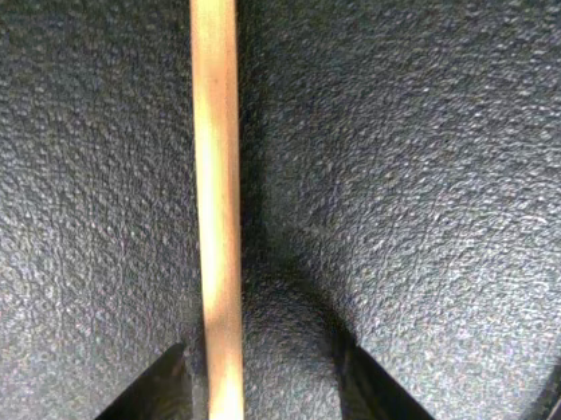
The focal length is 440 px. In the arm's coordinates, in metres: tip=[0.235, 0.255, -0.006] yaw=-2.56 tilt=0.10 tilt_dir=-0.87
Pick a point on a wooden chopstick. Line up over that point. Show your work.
Wooden chopstick: at (216, 169)
Spot straight below the gripper: (262, 359)
Error right in the image ≈ -0.009 m
Error up in the image ≈ 0.045 m
Image right, in the arm's axes = (cos(yaw), sin(yaw)) = (cos(-2.56), sin(-2.56)) = (-0.836, -0.549)
Image up, in the arm's axes = (-sin(yaw), cos(yaw)) = (0.549, -0.836)
Move = error right × image right + error up × image up = -0.009 × (-0.836, -0.549) + 0.045 × (0.549, -0.836) = (0.032, -0.033) m
New position = tip + move = (0.235, 0.255) + (0.032, -0.033) = (0.267, 0.222) m
Distance to move = √(0.032² + (-0.033)²) = 0.046 m
Lined up before moving (within 0.02 m)? 0.046 ≥ 0.02, so no
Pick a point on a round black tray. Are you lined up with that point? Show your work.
Round black tray: at (443, 169)
Spot straight below the gripper: (262, 359)
Error right in the image ≈ 0.035 m
Error up in the image ≈ 0.044 m
Image right, in the arm's axes = (cos(yaw), sin(yaw)) = (cos(-2.56), sin(-2.56)) = (-0.836, -0.549)
Image up, in the arm's axes = (-sin(yaw), cos(yaw)) = (0.549, -0.836)
Move = error right × image right + error up × image up = 0.035 × (-0.836, -0.549) + 0.044 × (0.549, -0.836) = (-0.005, -0.056) m
New position = tip + move = (0.235, 0.255) + (-0.005, -0.056) = (0.230, 0.199) m
Distance to move = √((-0.005)² + (-0.056)²) = 0.056 m
Lined up (within 0.02 m)? 0.056 ≥ 0.02, so no
